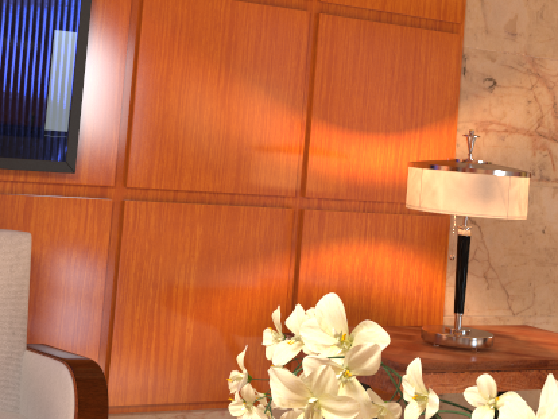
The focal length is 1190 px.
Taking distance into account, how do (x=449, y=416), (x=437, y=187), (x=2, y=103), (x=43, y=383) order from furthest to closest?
(x=449, y=416) > (x=437, y=187) > (x=2, y=103) > (x=43, y=383)

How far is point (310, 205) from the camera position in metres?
4.92

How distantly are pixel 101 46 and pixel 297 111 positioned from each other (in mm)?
894

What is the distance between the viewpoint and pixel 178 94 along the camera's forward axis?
4522 mm

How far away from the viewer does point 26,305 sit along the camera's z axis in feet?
13.1

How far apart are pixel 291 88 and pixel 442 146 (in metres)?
0.82

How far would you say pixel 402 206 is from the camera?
5.18 m

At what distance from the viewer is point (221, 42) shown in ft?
15.1

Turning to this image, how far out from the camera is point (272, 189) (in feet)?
15.7

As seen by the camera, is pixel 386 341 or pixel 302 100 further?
pixel 302 100

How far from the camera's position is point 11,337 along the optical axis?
3.94 m

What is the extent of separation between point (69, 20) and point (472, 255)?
7.26ft

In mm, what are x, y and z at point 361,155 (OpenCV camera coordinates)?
(345, -226, 5010)

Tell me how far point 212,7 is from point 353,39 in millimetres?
684

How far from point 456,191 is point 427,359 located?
1.95 feet

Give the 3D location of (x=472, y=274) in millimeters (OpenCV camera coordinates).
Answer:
(860, 281, 5452)

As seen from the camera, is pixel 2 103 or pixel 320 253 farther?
pixel 320 253

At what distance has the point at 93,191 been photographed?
4396 millimetres

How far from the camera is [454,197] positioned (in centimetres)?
436

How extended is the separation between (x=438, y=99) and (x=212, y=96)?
113cm

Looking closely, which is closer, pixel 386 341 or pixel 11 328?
pixel 386 341

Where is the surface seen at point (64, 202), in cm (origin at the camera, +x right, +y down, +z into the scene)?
(-77, -2, 432)

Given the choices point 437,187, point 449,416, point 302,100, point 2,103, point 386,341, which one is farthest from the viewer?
point 449,416
